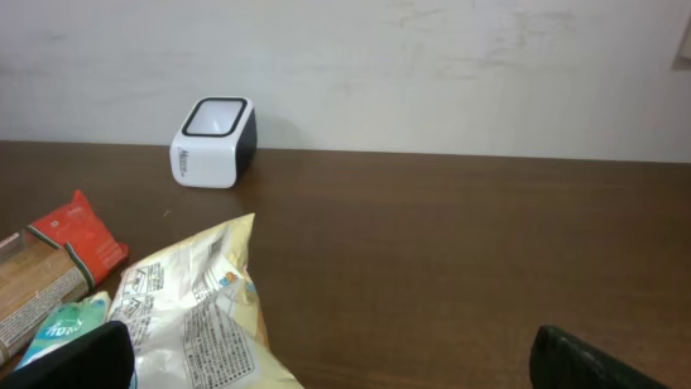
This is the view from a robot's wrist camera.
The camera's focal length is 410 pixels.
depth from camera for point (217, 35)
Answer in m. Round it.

Approximately 0.58 m

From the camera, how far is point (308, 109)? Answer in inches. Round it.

Approximately 24 in

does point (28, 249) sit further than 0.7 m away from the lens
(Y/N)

N

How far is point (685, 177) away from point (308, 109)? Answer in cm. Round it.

Approximately 52 cm

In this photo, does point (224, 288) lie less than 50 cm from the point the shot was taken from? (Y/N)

Y

